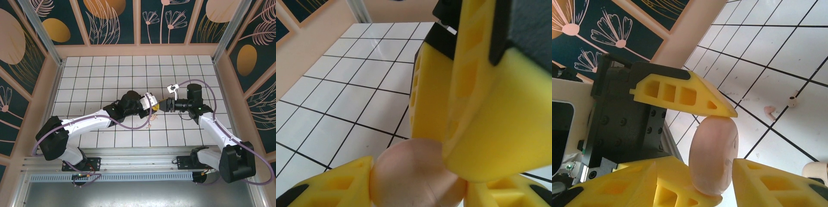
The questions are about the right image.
### what is the distance from camera to the desk at column 793, row 38 minus the distance to the case at column 712, row 146
around 250 millimeters

### Which of the two, the earbud at column 790, row 101 or pixel column 741, row 55, is further from the camera?
pixel column 741, row 55

### Estimate the depth separation of pixel column 769, row 114 relative to pixel column 726, row 146.
around 212 millimeters

### i need the depth for pixel column 677, row 117
around 569 millimeters

### I need to know which is nearer the camera, pixel column 817, row 137 or pixel column 765, row 62.
pixel column 817, row 137

### What's the z-distance of pixel column 699, row 166 from the camera?
around 92 millimeters

### In three-dimensional space, how far apart are the earbud at column 790, row 101 and the case at column 712, row 146?
around 240 millimeters

### From the desk at column 793, row 38, how far is pixel column 741, row 55?
around 131 millimeters

